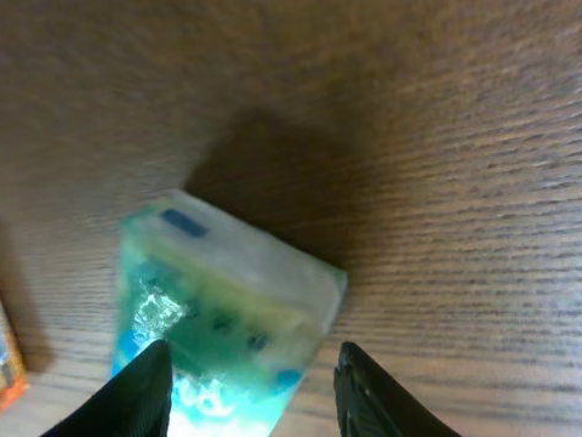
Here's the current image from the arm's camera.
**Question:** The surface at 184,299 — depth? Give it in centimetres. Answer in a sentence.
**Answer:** The camera sees the surface at 184,299 at a depth of 8.0 centimetres.

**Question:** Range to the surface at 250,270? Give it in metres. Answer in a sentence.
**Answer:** In this image, the depth of the surface at 250,270 is roughly 0.082 metres.

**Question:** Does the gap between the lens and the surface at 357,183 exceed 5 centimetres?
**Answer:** Yes

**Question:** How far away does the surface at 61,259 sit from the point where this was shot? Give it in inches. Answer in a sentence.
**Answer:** The surface at 61,259 lies at roughly 5.6 inches from the camera.

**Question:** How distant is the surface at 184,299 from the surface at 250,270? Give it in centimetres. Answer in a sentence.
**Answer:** The Euclidean distance from the surface at 250,270 to the surface at 184,299 measures 1.5 centimetres.

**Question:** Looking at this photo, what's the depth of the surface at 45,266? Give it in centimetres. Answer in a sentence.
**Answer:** Along the camera's viewing axis, the surface at 45,266 is 14.9 centimetres out.

